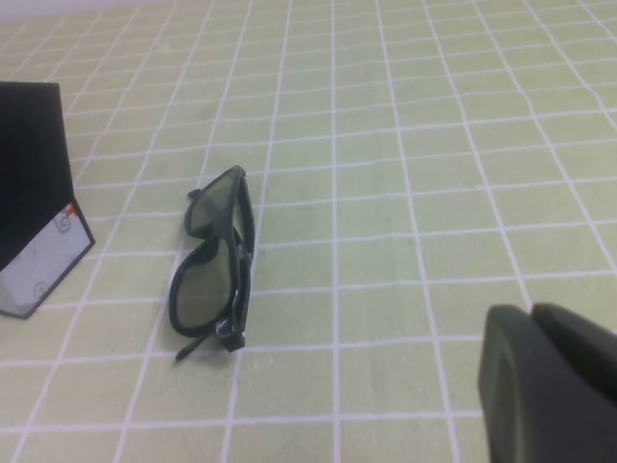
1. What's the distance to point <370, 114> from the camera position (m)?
0.447 meters
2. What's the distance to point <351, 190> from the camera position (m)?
0.380 meters
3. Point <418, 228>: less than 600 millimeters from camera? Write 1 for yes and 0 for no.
1
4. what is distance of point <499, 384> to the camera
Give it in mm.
106 millimeters
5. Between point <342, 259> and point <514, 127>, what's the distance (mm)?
169 millimeters
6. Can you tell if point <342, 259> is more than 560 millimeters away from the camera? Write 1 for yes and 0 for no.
0
